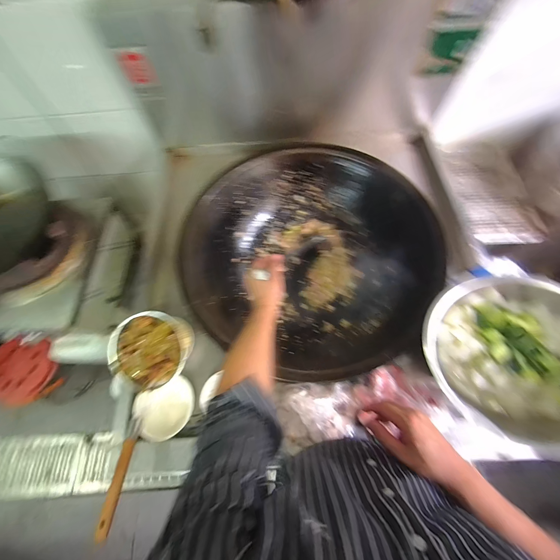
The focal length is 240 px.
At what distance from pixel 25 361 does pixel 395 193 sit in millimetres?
1786

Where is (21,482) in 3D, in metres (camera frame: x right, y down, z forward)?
(-1.335, 1.045, 1.249)

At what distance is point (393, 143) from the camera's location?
0.941m

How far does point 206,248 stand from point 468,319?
2.679ft

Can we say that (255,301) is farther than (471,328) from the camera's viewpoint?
No

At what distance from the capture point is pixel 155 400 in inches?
26.06

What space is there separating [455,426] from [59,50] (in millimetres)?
1587

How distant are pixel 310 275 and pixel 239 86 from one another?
1.056 meters

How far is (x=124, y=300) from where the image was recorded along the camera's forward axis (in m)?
1.070

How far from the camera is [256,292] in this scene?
0.523 metres

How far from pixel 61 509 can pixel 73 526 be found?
0.101 meters

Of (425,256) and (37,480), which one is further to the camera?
(37,480)

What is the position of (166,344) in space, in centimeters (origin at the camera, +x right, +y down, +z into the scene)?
(-29.3, 16.7, 62.6)

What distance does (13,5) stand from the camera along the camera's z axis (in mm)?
710

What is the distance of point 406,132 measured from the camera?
970mm

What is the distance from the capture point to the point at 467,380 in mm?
625

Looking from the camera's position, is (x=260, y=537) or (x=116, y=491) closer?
(x=260, y=537)

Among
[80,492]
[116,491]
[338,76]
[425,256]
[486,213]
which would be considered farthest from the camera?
[80,492]

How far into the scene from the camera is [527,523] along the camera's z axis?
0.319m

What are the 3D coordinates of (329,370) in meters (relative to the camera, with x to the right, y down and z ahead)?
(0.132, 0.240, 0.641)

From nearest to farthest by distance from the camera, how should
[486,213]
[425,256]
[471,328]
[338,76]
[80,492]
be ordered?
1. [471,328]
2. [425,256]
3. [486,213]
4. [338,76]
5. [80,492]

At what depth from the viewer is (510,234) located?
3.212 feet

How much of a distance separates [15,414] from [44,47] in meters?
1.719
